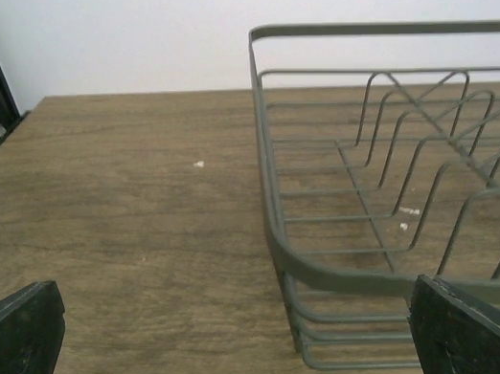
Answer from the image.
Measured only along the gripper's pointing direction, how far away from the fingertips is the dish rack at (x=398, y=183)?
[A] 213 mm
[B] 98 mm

A

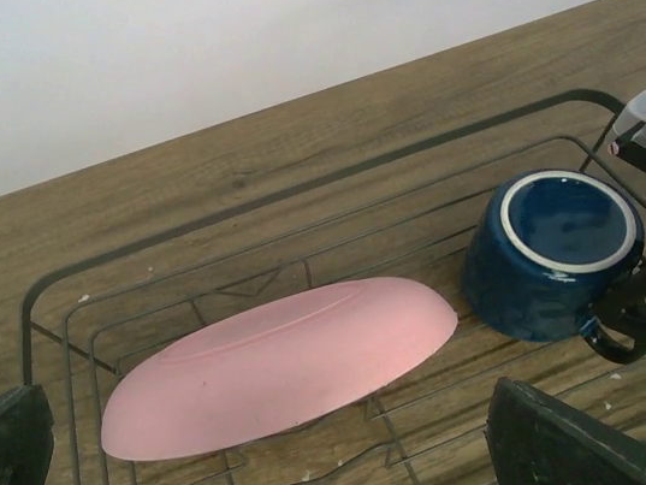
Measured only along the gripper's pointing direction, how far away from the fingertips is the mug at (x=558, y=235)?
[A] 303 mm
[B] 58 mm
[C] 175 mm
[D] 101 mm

C

